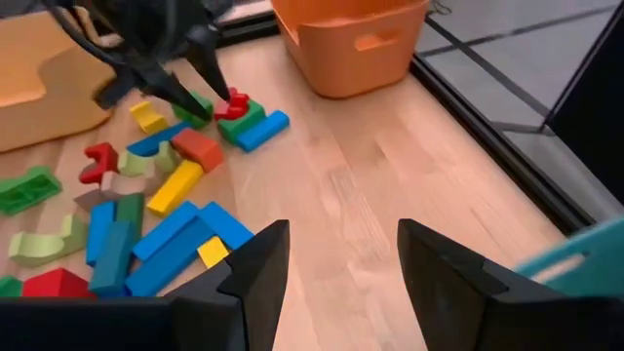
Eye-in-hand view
Operator: Would the yellow block seen at (172, 193) have to move leftward in the picture to reach its centre?
Robot: no
Operator: In this frame rotated by 180 degrees, is the yellow block seen at (172, 193) to the right or left of the red block seen at (57, 283)?
Robot: left
Operator: Going sideways from the right border of the picture to the green block seen at (232, 127), would the path cross the red block seen at (57, 283)'s horizontal position?
Robot: no
Operator: Making a collage where they overlap and the real depth order is kept, which of the green block seen at (232, 127) or the red block seen at (57, 283) goes behind?
Robot: the green block
Operator: Which side of the photo, bottom or top, should a crop start from so that the green block seen at (232, 127) disappears before the yellow block seen at (172, 193)?
Robot: top
Operator: In 'the green block seen at (232, 127) is ___ the camera than the red block seen at (57, 283)', which phrase, closer to or farther from, would make the sentence wrong?
Robot: closer to
